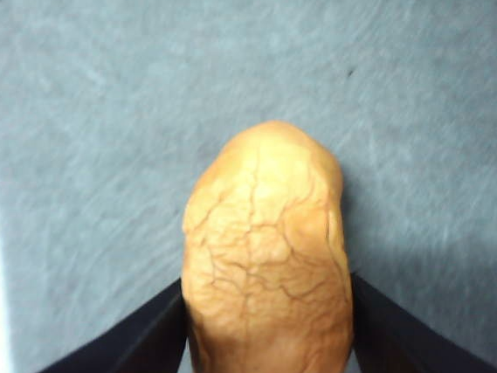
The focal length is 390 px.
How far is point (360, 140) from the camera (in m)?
0.155
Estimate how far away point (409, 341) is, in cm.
8.2
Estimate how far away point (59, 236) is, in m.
0.147
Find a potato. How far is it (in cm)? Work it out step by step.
Location: (265, 275)
Edge pixels: (183, 263), (348, 263)
Size in pixels = 348 - 183 = 165 px
Physical size ≈ 4.3 cm
Depth = focal length · physical size / size in pixels = 390 · 4.3 / 165 = 10.2 cm
